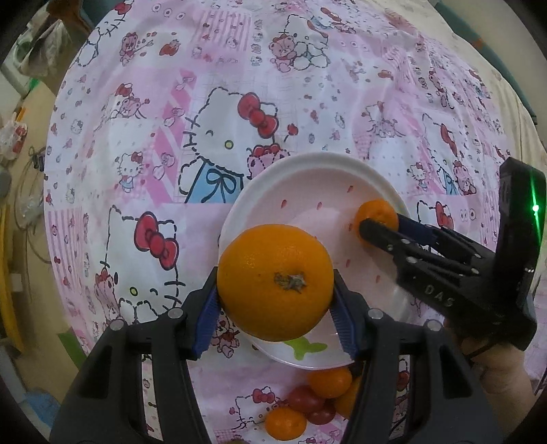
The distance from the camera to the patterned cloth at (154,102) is 6.7 in.
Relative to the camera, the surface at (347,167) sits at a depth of 7.7 in.
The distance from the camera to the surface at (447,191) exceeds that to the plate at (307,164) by 1.6 in.
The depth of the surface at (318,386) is 5.6 in.
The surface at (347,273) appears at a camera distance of 7.7 in.
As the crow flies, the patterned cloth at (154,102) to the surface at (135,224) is 5.2 in.
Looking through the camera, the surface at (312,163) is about 7.3 in away.
